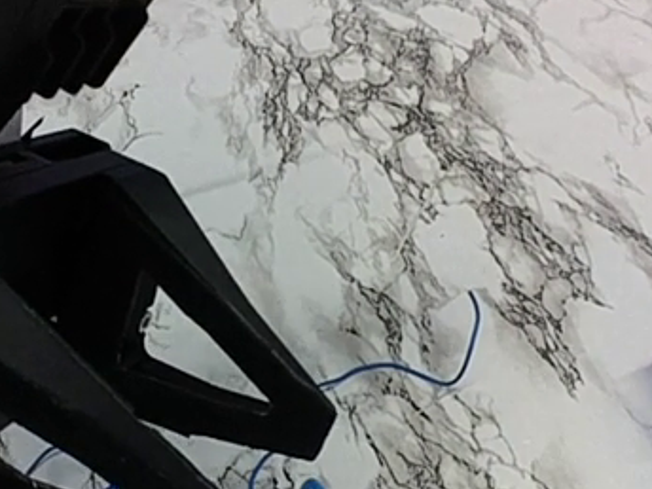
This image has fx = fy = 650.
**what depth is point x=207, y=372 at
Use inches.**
12.1

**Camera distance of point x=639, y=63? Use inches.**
17.6

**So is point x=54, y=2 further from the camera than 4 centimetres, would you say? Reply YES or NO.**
YES

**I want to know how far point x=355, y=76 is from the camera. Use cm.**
43.3

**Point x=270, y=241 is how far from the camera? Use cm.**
35.3

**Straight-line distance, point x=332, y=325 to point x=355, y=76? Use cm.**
18.9

